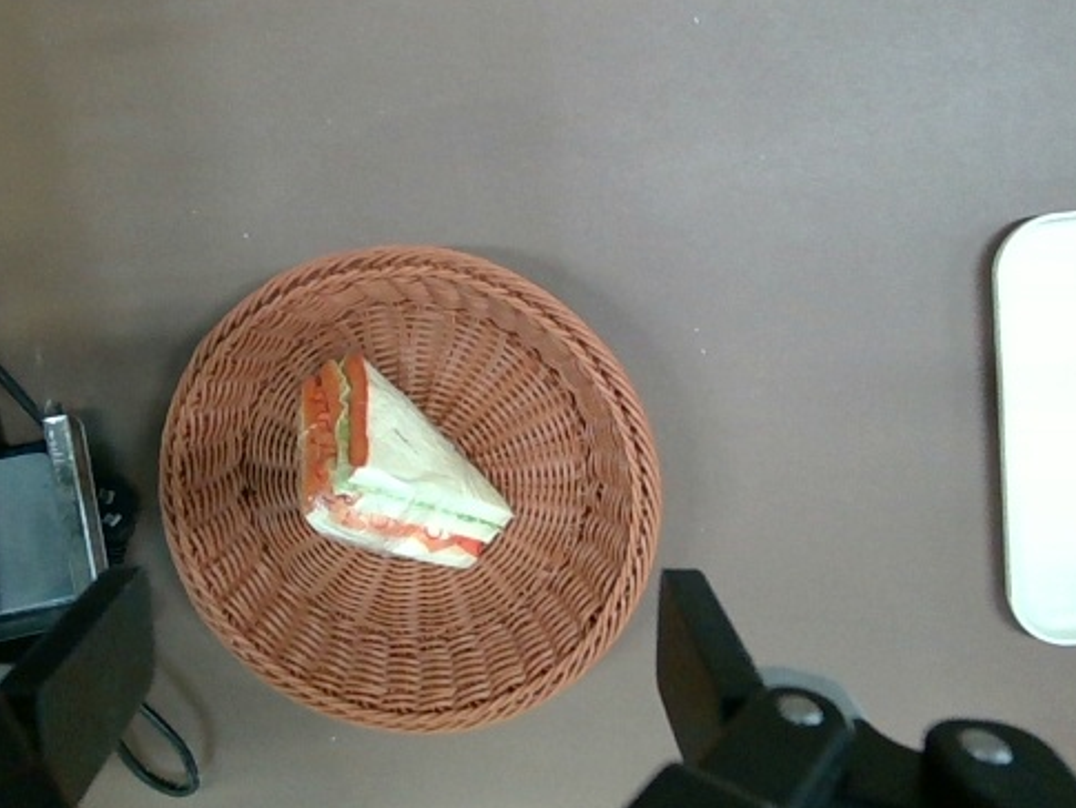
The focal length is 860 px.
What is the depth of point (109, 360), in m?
0.559
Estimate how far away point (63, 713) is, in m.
0.116
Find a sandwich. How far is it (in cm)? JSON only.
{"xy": [393, 471], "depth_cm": 43.0}
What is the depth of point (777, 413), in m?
0.529
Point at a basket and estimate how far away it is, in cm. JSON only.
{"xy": [238, 496], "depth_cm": 54.7}
